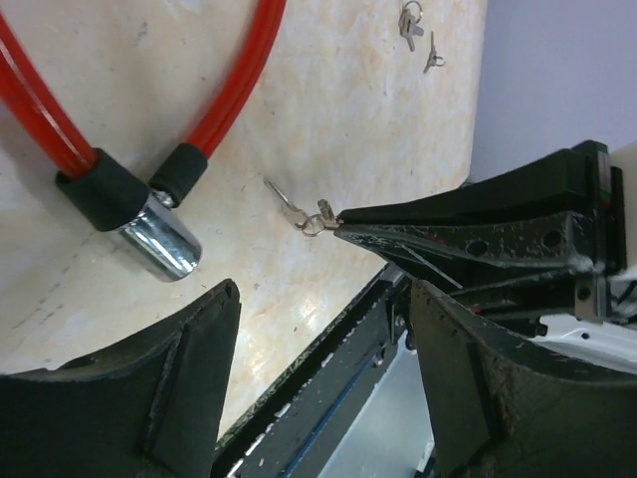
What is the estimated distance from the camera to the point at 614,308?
196 millimetres

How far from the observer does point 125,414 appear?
0.214 ft

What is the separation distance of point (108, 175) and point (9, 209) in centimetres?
3.4

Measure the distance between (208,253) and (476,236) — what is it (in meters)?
0.14

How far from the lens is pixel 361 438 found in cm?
45.8

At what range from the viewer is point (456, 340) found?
0.315 feet

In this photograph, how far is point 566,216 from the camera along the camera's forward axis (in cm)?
15.5

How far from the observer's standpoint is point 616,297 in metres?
0.19

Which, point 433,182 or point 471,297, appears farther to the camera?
point 433,182

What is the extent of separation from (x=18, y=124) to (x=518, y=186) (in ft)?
0.64

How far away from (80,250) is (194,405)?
8.9 centimetres

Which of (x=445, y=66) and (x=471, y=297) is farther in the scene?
(x=445, y=66)

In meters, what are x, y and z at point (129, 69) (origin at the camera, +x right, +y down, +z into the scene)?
(-0.077, -0.067, 0.152)

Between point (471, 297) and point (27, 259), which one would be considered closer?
point (27, 259)

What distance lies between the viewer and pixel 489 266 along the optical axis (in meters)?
0.20

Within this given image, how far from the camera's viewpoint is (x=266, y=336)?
0.27 m

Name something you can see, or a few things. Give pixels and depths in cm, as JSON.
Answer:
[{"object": "lock", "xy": [150, 224], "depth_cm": 14.8}]

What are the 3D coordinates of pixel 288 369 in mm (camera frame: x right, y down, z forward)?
(-28, 102, 305)
